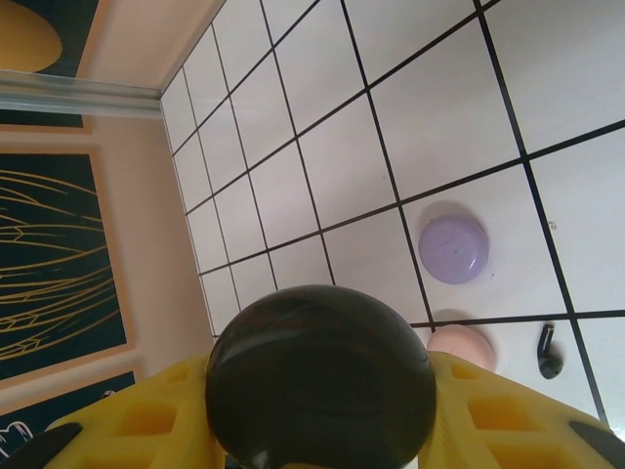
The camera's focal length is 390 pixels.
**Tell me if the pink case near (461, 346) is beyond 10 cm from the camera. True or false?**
True

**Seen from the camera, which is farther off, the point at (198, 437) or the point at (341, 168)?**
point at (341, 168)

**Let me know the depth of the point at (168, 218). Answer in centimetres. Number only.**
67

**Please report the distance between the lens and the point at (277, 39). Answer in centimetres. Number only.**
40

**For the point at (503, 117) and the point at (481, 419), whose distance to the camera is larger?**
point at (503, 117)

